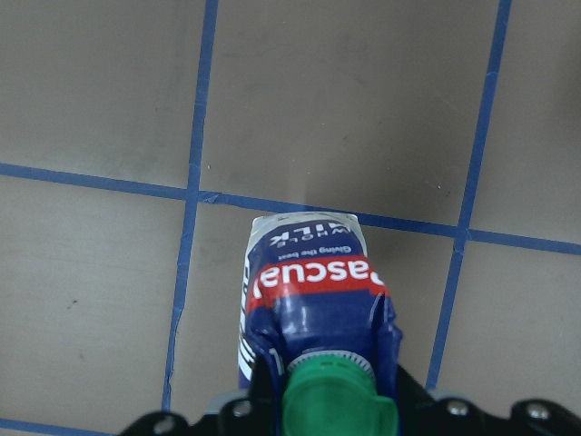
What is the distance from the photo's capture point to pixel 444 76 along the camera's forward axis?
1.152 ft

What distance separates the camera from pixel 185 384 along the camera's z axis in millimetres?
389

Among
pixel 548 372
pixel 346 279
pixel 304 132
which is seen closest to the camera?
pixel 346 279

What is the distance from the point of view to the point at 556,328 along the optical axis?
38.1 cm

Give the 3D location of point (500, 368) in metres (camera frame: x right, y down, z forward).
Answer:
(0.191, 0.138, 0.386)

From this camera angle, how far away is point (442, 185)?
0.36 metres

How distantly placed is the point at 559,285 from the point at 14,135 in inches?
19.44

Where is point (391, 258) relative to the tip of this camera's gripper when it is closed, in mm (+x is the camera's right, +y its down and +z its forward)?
(76, -22, 212)

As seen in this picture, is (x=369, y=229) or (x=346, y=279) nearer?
(x=346, y=279)

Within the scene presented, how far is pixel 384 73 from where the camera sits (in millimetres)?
351

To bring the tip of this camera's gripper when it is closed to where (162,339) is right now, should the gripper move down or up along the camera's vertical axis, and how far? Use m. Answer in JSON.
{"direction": "down", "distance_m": 0.052}

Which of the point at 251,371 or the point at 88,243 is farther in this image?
the point at 88,243

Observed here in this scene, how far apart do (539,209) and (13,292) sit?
472 millimetres

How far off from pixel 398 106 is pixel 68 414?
41.0 centimetres

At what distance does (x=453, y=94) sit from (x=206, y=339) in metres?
0.30

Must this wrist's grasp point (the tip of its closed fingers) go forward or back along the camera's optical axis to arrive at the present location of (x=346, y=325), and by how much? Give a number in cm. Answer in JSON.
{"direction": "back", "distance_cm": 2.5}

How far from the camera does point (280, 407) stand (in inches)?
5.01

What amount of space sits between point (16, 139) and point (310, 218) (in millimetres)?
302

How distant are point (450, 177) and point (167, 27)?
0.879 feet

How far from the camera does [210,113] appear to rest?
356 mm

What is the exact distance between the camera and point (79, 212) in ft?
1.21

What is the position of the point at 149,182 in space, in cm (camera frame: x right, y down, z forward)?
(-12.3, -3.1, 36.4)

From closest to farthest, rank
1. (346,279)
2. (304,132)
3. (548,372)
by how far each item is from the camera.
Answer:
(346,279) → (304,132) → (548,372)

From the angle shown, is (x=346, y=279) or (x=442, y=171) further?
(x=442, y=171)

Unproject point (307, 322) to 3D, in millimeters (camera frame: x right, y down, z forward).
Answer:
(5, 34, 137)

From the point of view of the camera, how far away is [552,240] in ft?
1.21

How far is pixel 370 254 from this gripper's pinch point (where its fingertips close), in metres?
0.22
